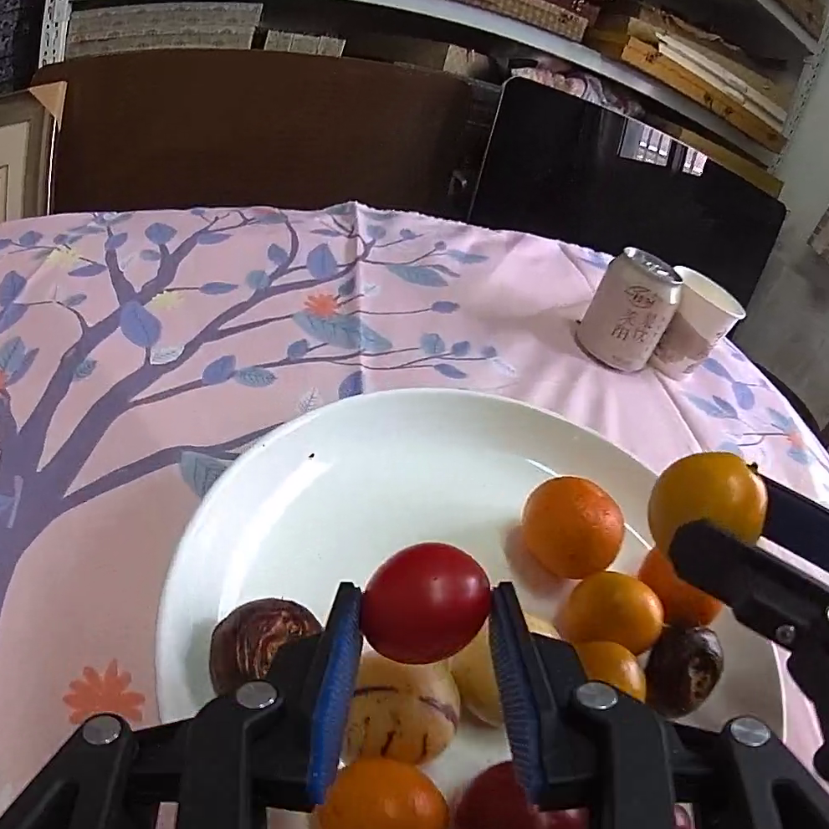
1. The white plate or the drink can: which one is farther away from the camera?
the drink can
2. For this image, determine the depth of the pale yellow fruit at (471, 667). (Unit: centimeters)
15.7 centimetres
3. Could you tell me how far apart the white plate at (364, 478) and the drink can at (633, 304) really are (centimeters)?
26.0 centimetres
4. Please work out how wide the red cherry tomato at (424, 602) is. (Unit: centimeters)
3.2 centimetres
